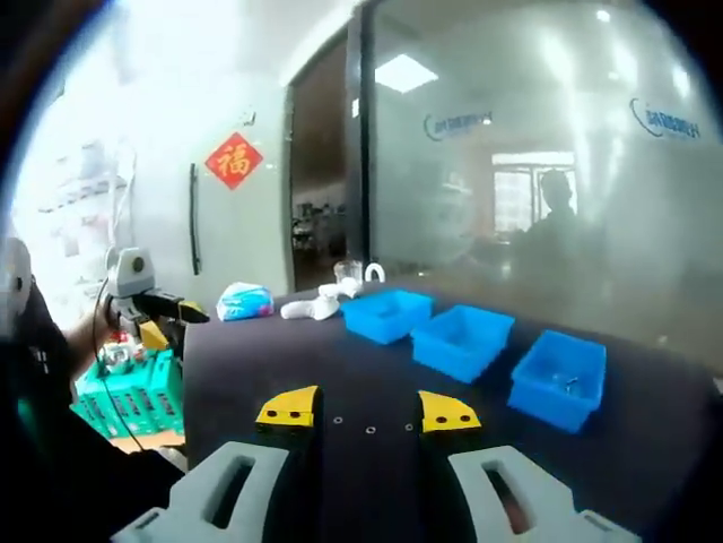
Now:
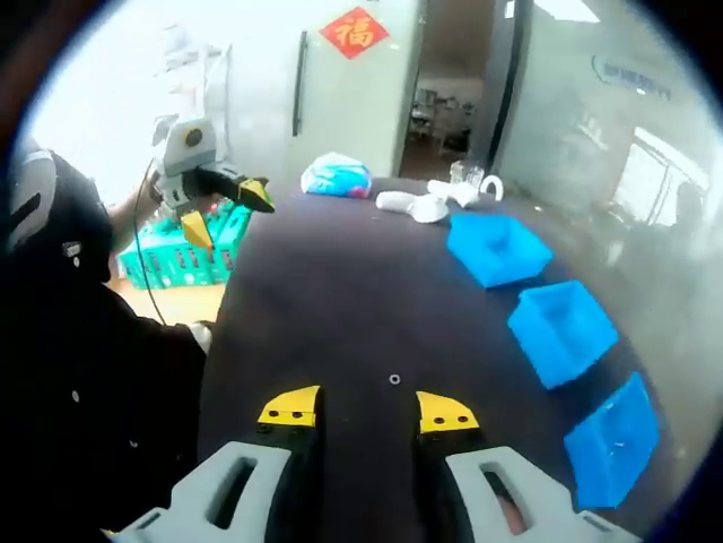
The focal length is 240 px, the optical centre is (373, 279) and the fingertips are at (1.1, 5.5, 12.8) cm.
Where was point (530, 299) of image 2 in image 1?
[424, 332]
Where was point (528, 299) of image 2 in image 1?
[422, 333]
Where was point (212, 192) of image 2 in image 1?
[158, 315]
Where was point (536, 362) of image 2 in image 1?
[448, 371]
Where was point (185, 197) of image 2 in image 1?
[139, 313]
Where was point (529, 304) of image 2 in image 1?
[425, 336]
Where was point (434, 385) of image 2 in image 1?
[374, 423]
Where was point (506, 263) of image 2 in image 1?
[397, 319]
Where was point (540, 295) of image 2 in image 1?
[430, 327]
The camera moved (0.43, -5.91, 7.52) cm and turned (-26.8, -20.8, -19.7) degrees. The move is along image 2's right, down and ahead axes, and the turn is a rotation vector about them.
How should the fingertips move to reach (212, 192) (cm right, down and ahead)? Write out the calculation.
Match in image 1: (158, 315)
Lens distortion: too large to triangulate
Estimated depth ≈ 21.5 cm
Right of the camera ≈ -18.3 cm
Down from the camera ≈ -9.9 cm
Offset = (right, down, depth) − fingertips = (-18.3, -9.9, 21.5) − (1.1, 5.5, 12.8) = (-19.4, -15.4, 8.7) cm
Between the fingers? no
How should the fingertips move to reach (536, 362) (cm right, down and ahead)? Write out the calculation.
Match in image 1: (448, 371)
Lens distortion: too large to triangulate
Estimated depth ≈ 21.8 cm
Right of the camera ≈ 18.6 cm
Down from the camera ≈ 9.5 cm
Offset = (right, down, depth) − fingertips = (18.6, 9.5, 21.8) − (1.1, 5.5, 12.8) = (17.5, 4.0, 9.0) cm
Between the fingers? no
